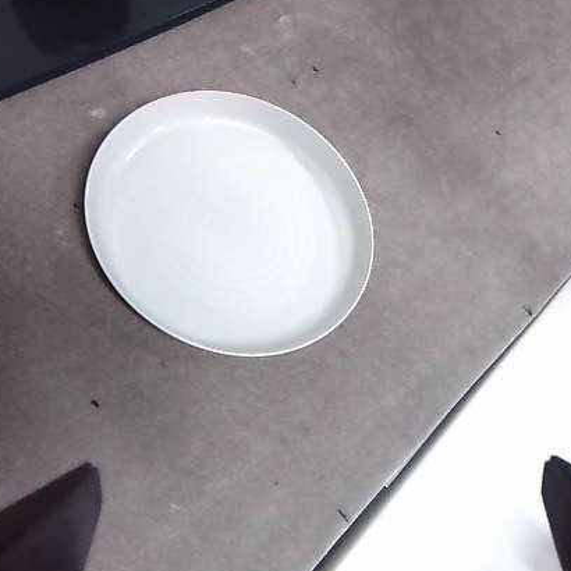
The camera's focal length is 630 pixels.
measured fingertip distance to the plate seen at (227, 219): 12 in
